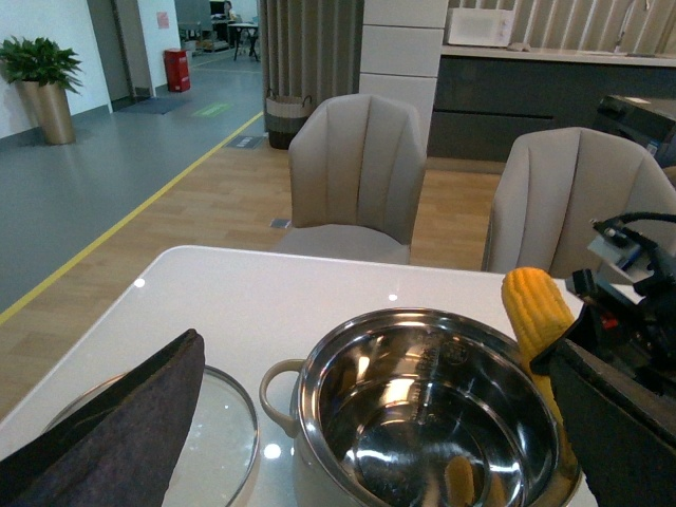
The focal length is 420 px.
<question>What is the depth value of the dark grey wedge at column 107, row 433?
A. 5.1 inches
B. 2.6 inches</question>
<answer>B</answer>
<question>Is the dark grey wedge at column 107, row 433 sitting left or right of the fingertips?
A. right
B. left</question>
<answer>B</answer>
